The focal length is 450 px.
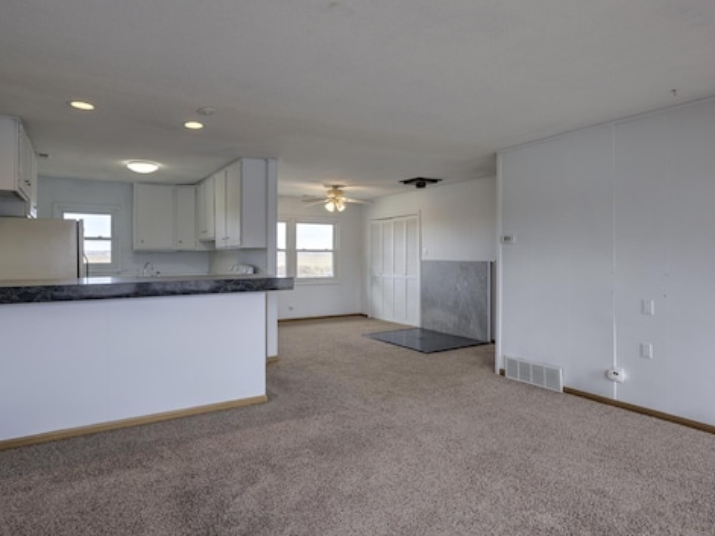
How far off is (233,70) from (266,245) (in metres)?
2.79

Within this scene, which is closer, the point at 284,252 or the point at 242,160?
the point at 242,160

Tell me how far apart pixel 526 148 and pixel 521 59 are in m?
2.20

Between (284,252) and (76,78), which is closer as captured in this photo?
(76,78)

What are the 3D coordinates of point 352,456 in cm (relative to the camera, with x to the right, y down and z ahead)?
(-3, 121, 295)

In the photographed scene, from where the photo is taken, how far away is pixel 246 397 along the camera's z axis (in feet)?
12.9

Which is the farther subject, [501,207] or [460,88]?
[501,207]

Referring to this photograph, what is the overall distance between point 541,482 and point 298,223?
22.5 feet

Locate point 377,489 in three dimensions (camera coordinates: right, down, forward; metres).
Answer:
(0.11, 1.22, 2.53)

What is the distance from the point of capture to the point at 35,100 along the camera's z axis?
132 inches

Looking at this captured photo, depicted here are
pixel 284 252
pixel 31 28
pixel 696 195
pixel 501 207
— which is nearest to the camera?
pixel 31 28

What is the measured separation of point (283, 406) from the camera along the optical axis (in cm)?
391

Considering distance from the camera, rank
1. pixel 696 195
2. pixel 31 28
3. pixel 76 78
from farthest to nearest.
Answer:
pixel 696 195, pixel 76 78, pixel 31 28

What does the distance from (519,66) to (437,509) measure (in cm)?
256

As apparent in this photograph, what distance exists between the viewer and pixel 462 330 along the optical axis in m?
7.27

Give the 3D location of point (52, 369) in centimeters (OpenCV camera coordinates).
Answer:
(-213, 71, 316)

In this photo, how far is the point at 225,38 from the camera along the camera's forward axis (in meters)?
2.40

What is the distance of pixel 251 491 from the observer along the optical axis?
2511mm

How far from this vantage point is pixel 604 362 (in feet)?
13.4

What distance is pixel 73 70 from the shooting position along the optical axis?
110 inches

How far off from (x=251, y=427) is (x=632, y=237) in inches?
137

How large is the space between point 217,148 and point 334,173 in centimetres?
192

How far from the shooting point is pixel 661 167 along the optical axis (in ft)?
12.0
